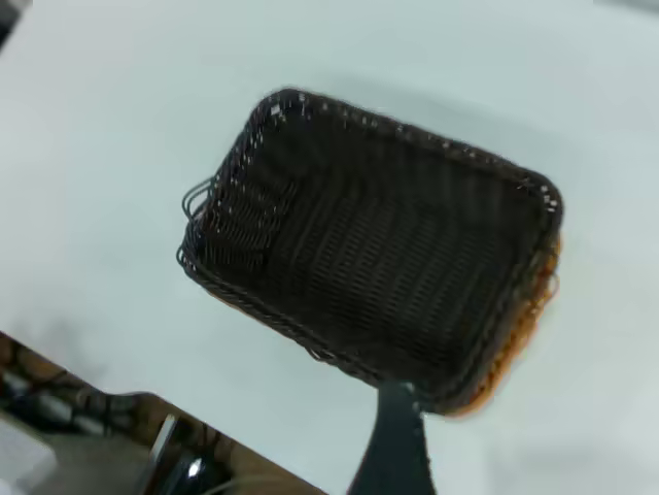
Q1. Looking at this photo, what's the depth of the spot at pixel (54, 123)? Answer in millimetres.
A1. 798 millimetres.

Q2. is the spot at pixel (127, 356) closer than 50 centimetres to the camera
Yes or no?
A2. No

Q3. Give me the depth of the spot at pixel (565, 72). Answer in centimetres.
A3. I'd say 63.6 centimetres.

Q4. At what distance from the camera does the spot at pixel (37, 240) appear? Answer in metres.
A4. It's 0.760 metres away.

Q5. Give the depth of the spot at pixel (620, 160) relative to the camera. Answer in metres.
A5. Its depth is about 0.601 metres.

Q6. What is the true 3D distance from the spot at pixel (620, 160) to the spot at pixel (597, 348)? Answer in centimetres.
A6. approx 18.0 centimetres

